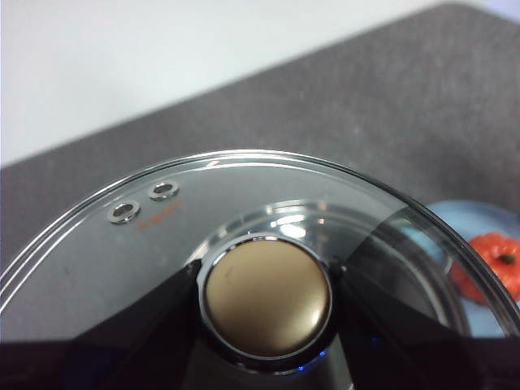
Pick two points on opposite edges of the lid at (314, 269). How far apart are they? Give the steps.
Physical size ~ 21.0 cm
Edge pixels: (6, 269), (489, 269)
Apparent size = 489 - 6 = 483 px
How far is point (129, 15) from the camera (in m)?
0.608
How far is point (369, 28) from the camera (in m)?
0.918
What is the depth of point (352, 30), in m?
0.897
